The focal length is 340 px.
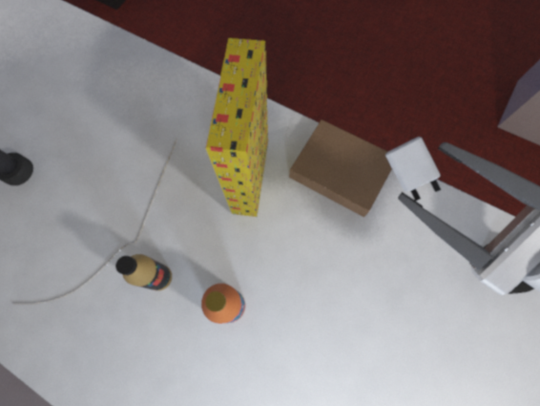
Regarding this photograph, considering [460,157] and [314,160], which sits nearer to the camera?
[460,157]

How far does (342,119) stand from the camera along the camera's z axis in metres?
1.680

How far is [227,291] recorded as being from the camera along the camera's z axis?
21.31 inches

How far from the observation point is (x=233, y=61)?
490 millimetres

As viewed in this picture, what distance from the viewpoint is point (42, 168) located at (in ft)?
2.520

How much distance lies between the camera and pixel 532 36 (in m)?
1.825

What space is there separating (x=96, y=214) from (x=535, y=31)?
2284mm

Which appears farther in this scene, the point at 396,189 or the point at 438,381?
the point at 396,189

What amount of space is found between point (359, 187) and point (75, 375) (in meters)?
0.661

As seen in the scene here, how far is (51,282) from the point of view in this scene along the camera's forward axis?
2.240ft

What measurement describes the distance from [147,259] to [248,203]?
20.8 centimetres

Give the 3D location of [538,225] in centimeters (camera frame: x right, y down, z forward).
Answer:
(26.8, 2.3, 34.8)

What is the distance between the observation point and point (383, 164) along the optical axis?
2.336 feet

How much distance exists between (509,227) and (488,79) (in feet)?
5.675

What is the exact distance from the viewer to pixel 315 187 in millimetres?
722

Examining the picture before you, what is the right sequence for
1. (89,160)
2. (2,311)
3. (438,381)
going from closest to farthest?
(438,381) → (2,311) → (89,160)

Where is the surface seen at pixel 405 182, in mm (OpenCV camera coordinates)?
(148, -22, 377)
